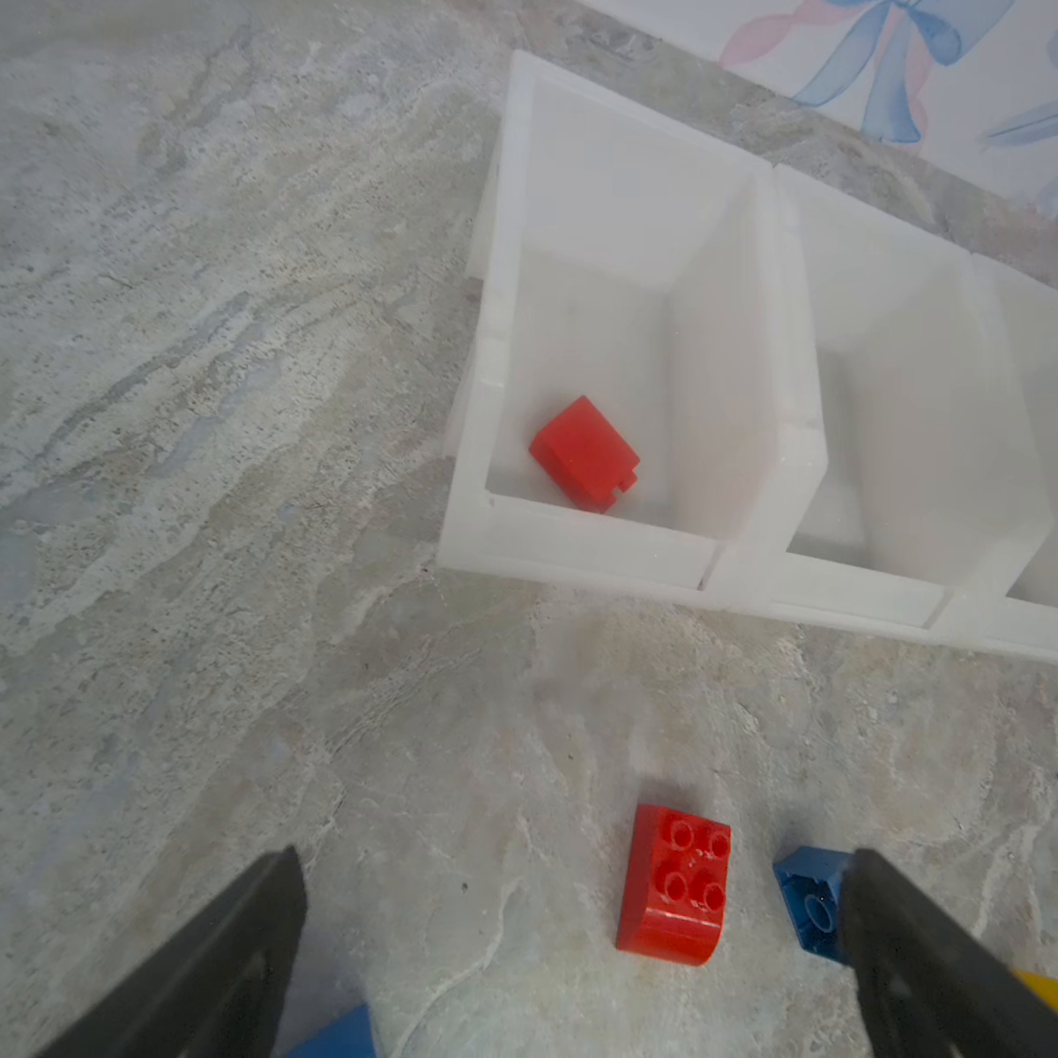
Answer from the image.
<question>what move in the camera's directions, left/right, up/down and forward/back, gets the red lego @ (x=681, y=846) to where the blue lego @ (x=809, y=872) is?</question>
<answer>Right by 5.5 cm / down by 1.9 cm / forward by 2.1 cm</answer>
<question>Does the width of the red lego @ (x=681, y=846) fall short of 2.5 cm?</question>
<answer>No</answer>
